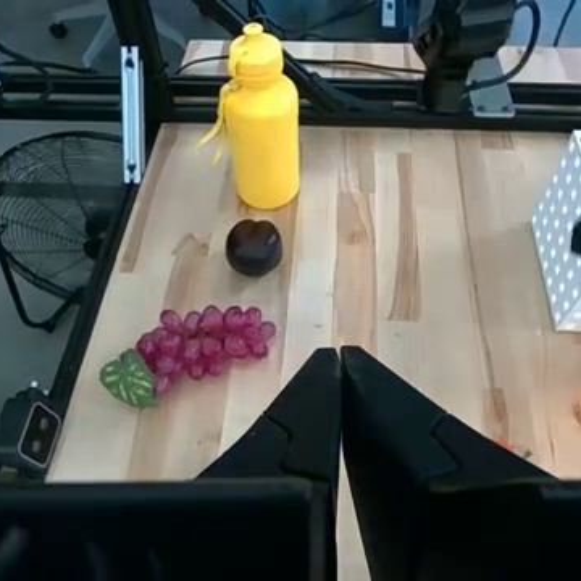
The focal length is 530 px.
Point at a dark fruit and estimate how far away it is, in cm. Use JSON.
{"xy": [255, 241], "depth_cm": 50.7}
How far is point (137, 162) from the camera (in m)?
0.622
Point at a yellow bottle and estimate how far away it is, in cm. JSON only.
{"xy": [259, 107], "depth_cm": 48.3}
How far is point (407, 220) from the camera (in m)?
0.578
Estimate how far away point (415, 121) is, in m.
0.658
